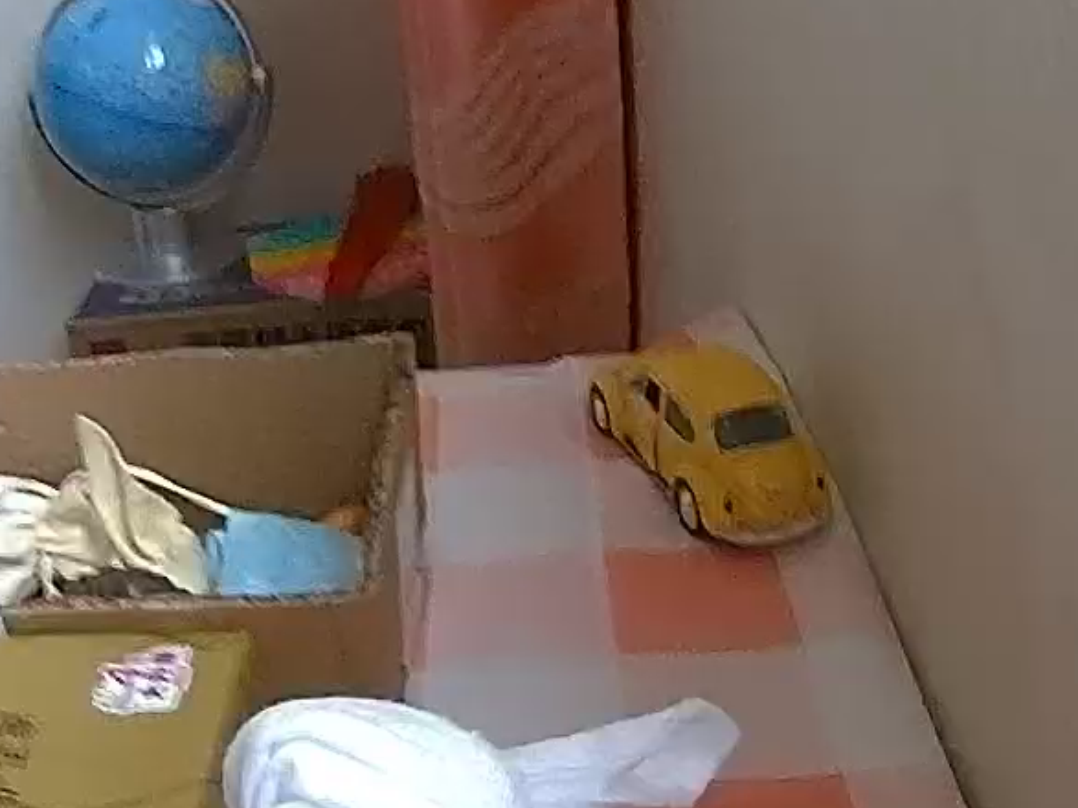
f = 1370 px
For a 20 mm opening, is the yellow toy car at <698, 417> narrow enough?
No

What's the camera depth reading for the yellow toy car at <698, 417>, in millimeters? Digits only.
430

